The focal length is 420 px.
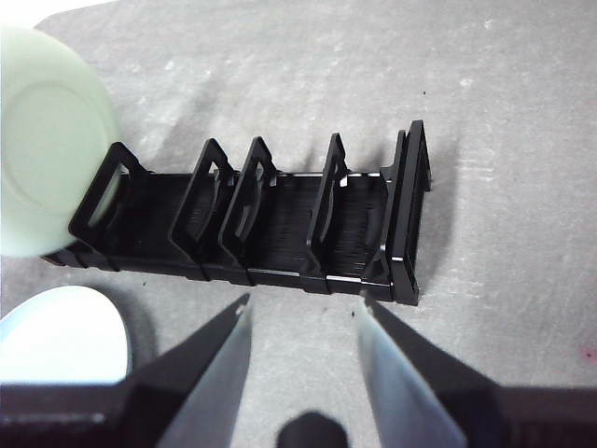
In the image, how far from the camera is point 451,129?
1.286ft

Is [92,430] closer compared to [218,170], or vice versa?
[92,430]

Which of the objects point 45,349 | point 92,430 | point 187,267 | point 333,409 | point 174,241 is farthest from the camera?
point 45,349

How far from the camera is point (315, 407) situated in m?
0.309

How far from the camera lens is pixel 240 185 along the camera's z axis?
33.6 centimetres

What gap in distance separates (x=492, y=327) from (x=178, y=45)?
56.5 centimetres

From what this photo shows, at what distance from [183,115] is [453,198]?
1.155 feet

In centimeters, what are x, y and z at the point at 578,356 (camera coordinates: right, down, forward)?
(17.6, 8.6, 27.2)

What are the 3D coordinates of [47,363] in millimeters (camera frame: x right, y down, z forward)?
(-250, 136, 408)

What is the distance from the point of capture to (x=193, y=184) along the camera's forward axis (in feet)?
1.169

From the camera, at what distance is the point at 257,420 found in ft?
1.042

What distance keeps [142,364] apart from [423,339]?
33.9cm

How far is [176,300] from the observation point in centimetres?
39.7

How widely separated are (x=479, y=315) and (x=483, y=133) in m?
0.169

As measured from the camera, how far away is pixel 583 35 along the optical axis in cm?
39.5

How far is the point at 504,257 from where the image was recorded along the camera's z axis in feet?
1.045

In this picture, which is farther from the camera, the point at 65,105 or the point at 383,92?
the point at 383,92

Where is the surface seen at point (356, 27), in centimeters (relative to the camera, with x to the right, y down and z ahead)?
(6.1, -23.6, 51.0)

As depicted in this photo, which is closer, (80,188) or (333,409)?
(333,409)

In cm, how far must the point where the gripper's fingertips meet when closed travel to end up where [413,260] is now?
20.9

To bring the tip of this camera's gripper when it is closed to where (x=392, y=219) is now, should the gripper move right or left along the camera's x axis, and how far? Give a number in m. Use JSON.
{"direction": "right", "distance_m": 0.057}

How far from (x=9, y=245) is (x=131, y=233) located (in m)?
0.115

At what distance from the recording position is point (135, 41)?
2.190 feet

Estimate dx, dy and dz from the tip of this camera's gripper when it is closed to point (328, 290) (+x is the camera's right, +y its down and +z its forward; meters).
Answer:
(0.019, 0.030, 0.211)

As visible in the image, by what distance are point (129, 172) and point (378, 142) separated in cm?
26.0

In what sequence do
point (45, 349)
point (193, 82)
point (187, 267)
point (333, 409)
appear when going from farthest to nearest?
1. point (193, 82)
2. point (45, 349)
3. point (187, 267)
4. point (333, 409)

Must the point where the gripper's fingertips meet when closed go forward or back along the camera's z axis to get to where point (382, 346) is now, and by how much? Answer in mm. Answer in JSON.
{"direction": "back", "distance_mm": 33}
